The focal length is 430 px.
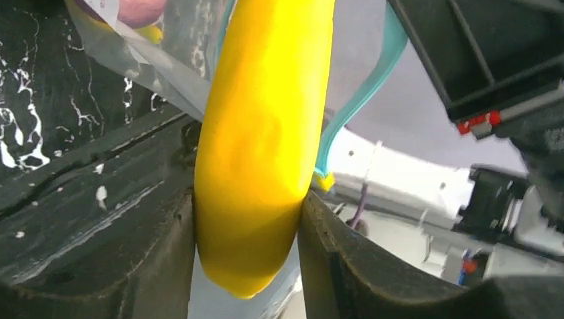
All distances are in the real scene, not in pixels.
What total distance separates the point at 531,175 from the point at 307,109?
0.204m

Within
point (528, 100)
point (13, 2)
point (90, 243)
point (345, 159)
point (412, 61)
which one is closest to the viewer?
point (528, 100)

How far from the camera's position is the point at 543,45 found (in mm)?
204

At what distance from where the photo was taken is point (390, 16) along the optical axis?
21.4 centimetres

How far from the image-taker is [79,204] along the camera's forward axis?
1.395 feet

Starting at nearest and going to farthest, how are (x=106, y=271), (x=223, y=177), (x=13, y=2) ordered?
(x=106, y=271) → (x=223, y=177) → (x=13, y=2)

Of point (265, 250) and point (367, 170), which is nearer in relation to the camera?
point (265, 250)

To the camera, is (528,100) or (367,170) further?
(367,170)

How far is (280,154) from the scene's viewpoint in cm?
12.6

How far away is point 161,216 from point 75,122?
1.096 feet

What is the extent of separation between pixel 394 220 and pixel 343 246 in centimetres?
81.1

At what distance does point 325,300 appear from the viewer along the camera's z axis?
8.5cm

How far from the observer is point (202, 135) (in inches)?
5.16

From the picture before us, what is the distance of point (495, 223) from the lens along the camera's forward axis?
0.537 metres

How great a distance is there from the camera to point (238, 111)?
0.127 meters

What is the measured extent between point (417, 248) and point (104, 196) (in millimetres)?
698

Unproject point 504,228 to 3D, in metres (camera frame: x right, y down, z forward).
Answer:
(0.266, 0.082, 0.539)

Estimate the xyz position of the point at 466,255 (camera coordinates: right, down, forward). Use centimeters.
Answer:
(33.8, 17.6, 82.4)

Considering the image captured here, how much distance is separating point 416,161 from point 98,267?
0.506 m

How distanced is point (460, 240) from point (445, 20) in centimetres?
69.4

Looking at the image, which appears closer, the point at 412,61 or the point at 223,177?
the point at 223,177

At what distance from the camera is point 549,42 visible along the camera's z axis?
0.667 ft

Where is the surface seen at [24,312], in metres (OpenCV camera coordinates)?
(-0.024, 0.015, 0.040)
